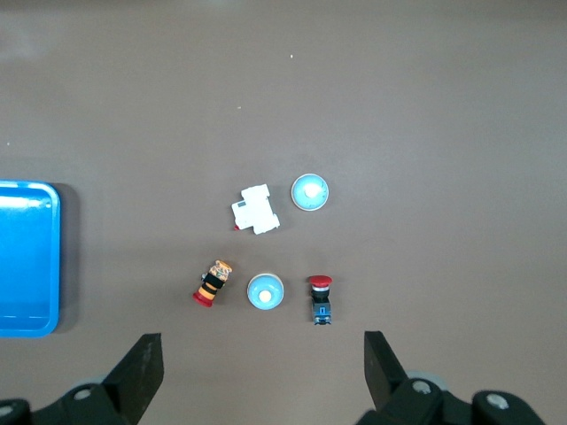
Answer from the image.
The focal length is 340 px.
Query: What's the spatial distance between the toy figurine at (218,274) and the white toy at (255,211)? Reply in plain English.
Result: Roughly 12.5 centimeters.
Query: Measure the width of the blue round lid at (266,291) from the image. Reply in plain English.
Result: That'd be about 6.0 centimeters.
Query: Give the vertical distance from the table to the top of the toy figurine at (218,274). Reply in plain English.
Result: It reaches 3.2 centimeters.
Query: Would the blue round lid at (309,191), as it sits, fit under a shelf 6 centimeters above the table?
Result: yes
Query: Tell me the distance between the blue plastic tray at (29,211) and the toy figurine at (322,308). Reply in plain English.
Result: About 53.2 centimeters, straight-line.
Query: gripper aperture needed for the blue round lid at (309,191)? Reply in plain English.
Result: roughly 6.1 centimeters
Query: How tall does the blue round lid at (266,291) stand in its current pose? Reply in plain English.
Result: I'd say 3.9 centimeters.
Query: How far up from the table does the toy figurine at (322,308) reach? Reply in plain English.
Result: I'd say 3.5 centimeters.
